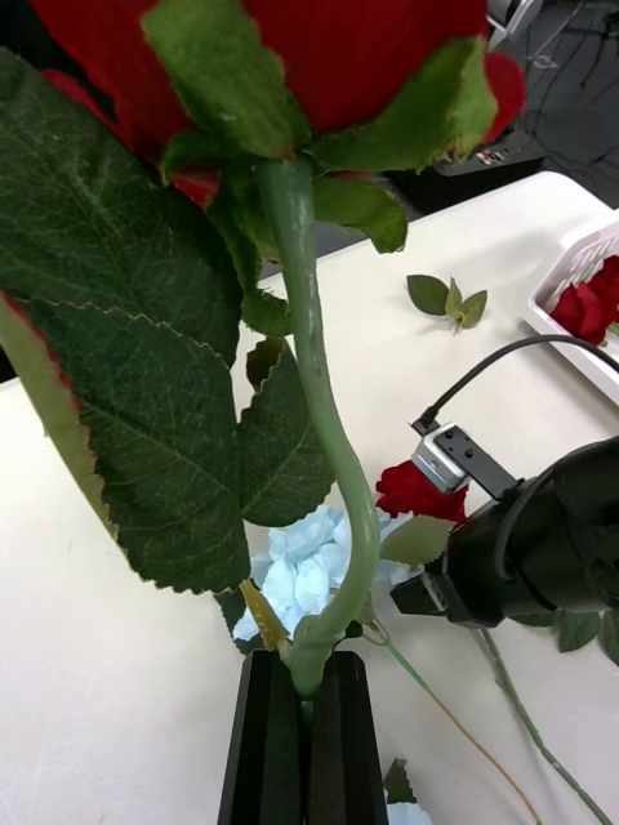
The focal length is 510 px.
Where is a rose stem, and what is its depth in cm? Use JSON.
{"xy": [396, 654], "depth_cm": 39.9}
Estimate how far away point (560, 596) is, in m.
0.286
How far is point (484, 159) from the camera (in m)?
2.069
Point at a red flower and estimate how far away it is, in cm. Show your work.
Pixel: (402, 487)
Edge pixels: (376, 486), (465, 495)
Size in pixels = √((465 − 376)² + (495 − 486)²) = 89 px
Physical size ≈ 7.8 cm
Depth = focal length × physical size / size in pixels = 510 × 7.8 / 89 = 44.7 cm
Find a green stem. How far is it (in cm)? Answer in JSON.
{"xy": [495, 654], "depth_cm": 42.2}
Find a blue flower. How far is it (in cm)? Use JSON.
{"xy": [302, 569], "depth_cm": 34.1}
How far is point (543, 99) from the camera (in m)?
3.033
